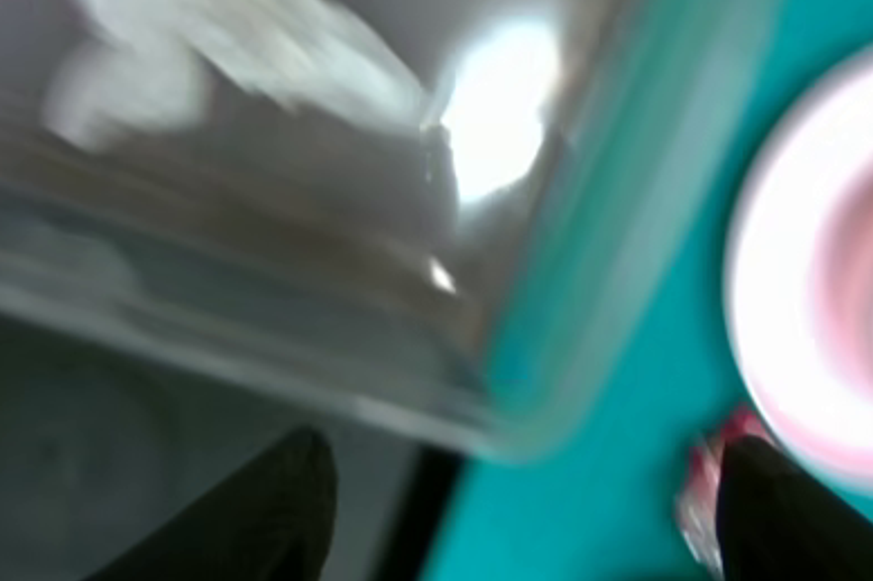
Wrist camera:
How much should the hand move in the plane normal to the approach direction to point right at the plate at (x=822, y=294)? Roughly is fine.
right 12 cm, then down 9 cm
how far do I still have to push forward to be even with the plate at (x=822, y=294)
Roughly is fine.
18 cm
